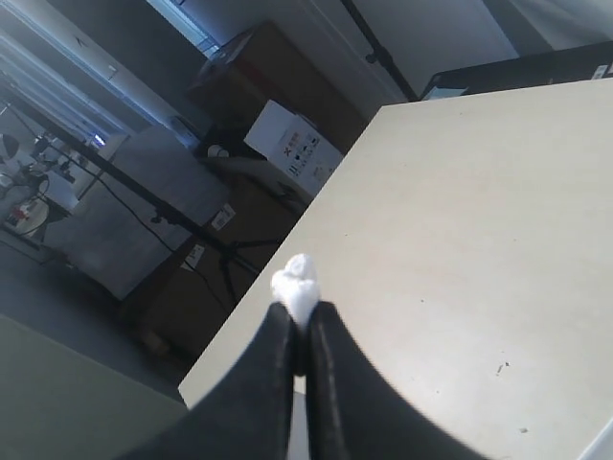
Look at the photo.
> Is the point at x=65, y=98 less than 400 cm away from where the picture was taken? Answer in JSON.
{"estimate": true}
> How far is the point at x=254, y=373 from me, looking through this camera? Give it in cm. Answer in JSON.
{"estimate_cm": 8.2}
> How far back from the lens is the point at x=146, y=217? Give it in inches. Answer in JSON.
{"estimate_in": 73.3}
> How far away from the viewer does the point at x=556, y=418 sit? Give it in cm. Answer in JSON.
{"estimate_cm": 40.3}
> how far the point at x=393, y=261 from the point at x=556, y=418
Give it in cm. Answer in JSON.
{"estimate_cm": 31.1}
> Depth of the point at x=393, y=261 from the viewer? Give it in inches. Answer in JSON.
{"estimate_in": 26.9}
